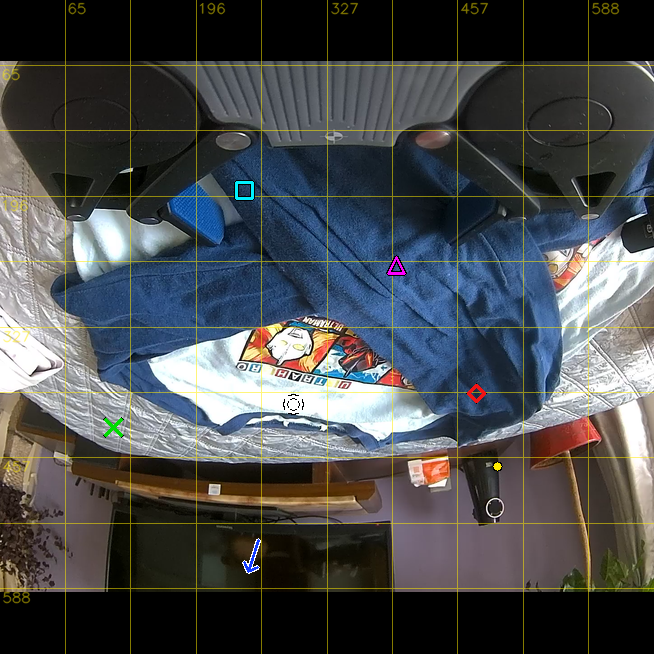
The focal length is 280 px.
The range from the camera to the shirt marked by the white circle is 245 mm.
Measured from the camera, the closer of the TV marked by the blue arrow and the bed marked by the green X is the bed.
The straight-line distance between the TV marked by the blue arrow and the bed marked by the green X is 953 mm.
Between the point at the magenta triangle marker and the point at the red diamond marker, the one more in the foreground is the point at the magenta triangle marker.
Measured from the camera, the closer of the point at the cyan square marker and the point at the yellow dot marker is the point at the cyan square marker.
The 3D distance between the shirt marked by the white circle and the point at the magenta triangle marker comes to 160 mm.
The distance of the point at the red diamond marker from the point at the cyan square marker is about 214 mm.
